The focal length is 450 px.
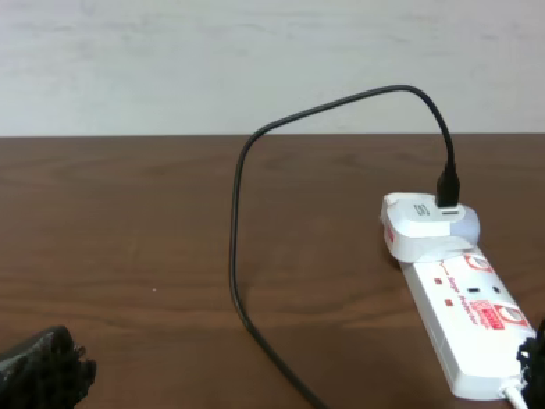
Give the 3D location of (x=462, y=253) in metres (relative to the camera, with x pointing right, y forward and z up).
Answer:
(0.146, 0.338, -0.038)

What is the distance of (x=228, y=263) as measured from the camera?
376mm

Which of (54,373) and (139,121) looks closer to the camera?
(54,373)

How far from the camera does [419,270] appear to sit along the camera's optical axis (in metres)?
0.330

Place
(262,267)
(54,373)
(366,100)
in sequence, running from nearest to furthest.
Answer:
(54,373) < (262,267) < (366,100)

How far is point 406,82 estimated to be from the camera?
58.9 centimetres

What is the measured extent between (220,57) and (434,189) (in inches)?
12.17

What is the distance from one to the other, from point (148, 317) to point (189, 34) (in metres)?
0.370

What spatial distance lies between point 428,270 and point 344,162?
0.722 ft

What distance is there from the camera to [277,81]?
0.588 metres

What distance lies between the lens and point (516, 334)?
27.3cm

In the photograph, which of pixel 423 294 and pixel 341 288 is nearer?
pixel 423 294

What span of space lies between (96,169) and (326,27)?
0.324m

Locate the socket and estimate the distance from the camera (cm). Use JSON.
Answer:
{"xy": [470, 317], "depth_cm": 28.6}

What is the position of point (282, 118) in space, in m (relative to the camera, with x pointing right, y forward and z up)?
(0.015, 0.593, 0.112)

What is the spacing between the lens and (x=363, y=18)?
54.9cm

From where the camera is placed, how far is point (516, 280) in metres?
0.349

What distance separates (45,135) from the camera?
24.42 inches

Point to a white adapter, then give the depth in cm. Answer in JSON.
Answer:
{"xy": [419, 226], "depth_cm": 33.2}
